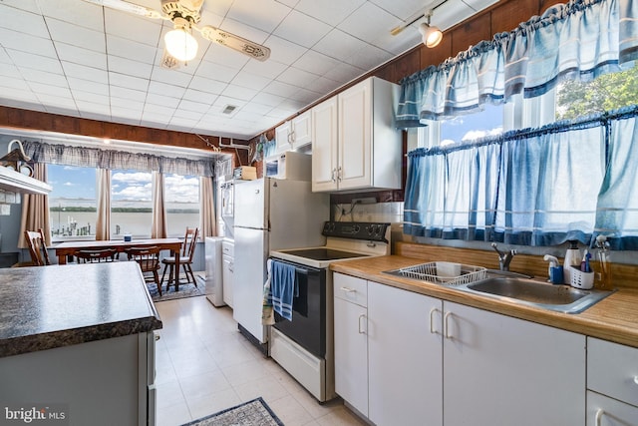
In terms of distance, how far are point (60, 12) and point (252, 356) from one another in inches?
113

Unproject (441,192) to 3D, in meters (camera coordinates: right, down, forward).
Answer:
(0.84, -0.14, 1.99)

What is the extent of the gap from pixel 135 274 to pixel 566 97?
2384 millimetres

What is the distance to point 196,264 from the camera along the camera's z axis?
5957 millimetres

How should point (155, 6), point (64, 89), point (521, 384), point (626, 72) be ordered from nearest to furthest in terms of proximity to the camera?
1. point (521, 384)
2. point (626, 72)
3. point (155, 6)
4. point (64, 89)

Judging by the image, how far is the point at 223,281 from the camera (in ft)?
12.6

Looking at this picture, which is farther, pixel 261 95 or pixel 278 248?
pixel 261 95

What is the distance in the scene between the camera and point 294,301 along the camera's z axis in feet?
6.90

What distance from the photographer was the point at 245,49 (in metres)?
1.74

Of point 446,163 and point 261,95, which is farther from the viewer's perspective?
point 261,95

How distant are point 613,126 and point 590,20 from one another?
518mm

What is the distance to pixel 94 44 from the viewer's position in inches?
87.0

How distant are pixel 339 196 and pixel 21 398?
240 centimetres

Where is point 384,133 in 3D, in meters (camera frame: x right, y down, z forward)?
(0.49, -0.60, 2.17)

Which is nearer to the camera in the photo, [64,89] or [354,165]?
[354,165]

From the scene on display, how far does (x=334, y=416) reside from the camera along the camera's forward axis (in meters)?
1.79

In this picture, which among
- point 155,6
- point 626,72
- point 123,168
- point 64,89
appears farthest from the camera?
point 123,168

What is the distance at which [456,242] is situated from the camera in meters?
1.92

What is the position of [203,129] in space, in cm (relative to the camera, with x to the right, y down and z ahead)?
(-175, -127, 439)

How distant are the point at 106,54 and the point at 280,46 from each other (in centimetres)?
144

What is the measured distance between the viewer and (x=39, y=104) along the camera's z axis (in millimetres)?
3350

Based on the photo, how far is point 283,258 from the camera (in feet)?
7.53

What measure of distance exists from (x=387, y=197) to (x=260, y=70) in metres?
1.59
